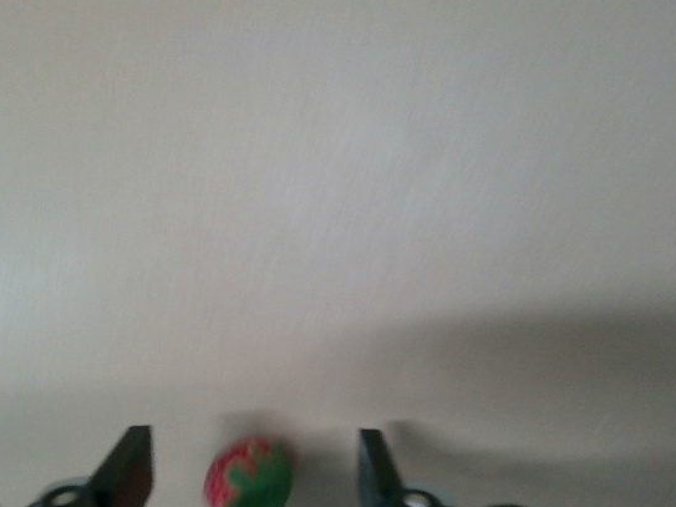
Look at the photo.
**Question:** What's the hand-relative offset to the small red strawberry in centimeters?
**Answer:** Left: 0.3 cm / down: 1.0 cm / back: 0.1 cm

